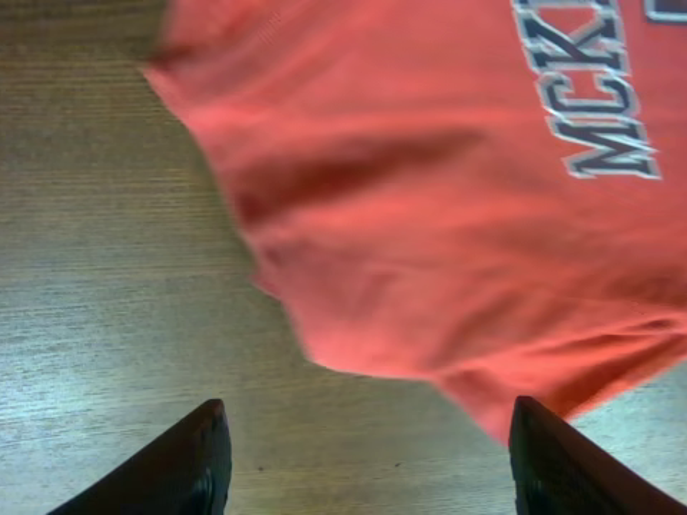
[INFO] shirt in view: 1.
[INFO] pixel <364, 255> range from camera (centimeters): 22.4
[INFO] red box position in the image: No red box in view.
